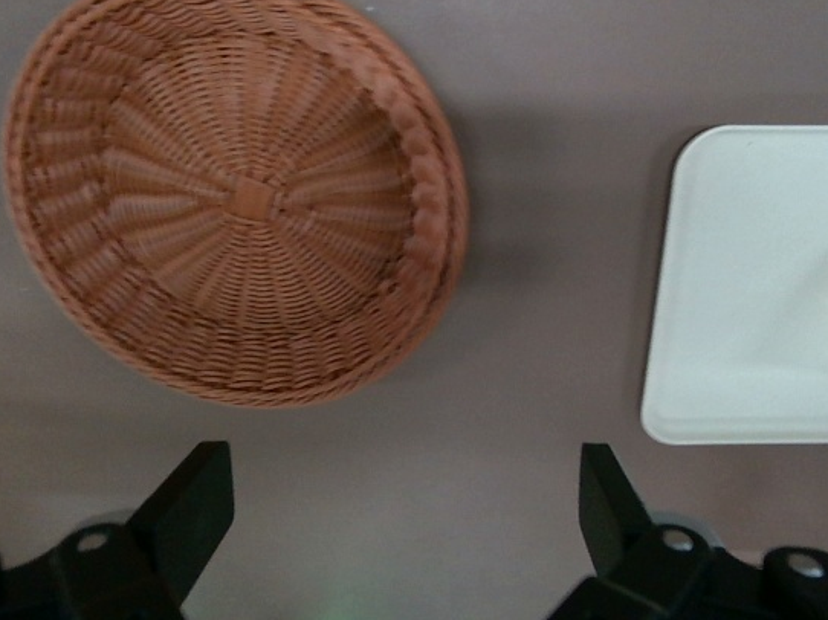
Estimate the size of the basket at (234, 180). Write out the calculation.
True size: about 28.7 cm
Opposite edges: (64, 12), (406, 354)
Size in the image = sqrt((406 - 64)^2 + (354 - 12)^2) = 484 px
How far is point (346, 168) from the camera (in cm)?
40.7
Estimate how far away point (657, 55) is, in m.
0.392
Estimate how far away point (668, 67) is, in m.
0.395
